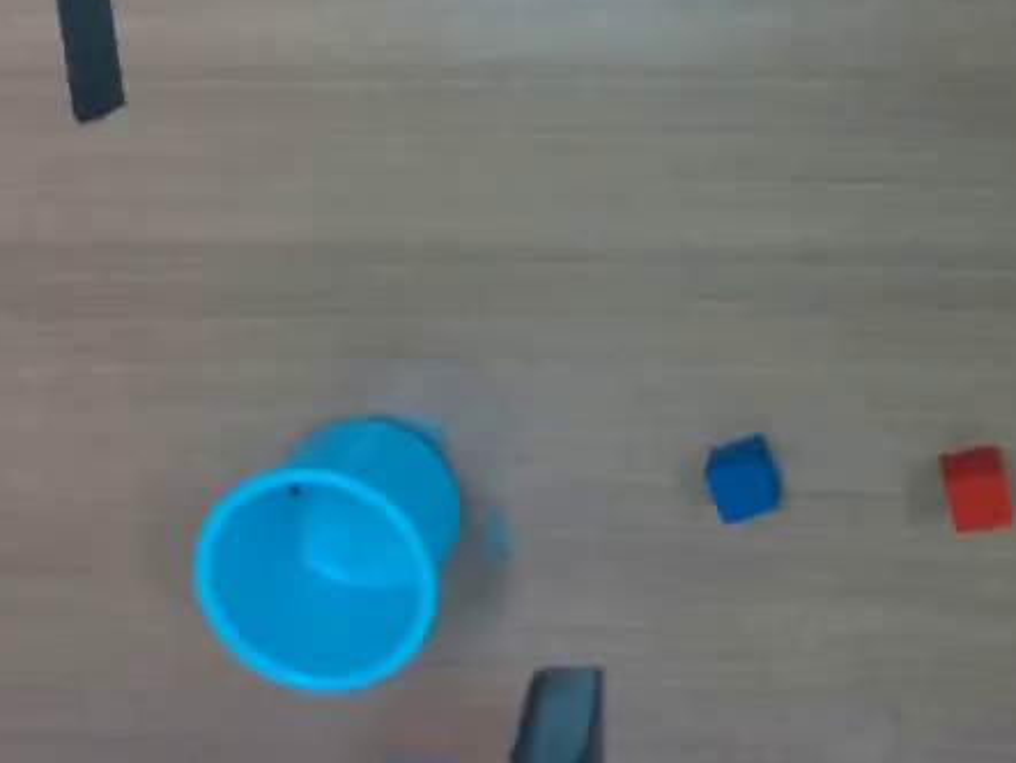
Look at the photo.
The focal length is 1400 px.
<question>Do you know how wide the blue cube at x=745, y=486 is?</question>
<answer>3.0 centimetres</answer>
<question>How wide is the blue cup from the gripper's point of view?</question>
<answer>9.5 centimetres</answer>
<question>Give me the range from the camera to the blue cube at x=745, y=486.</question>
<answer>59.9 centimetres</answer>
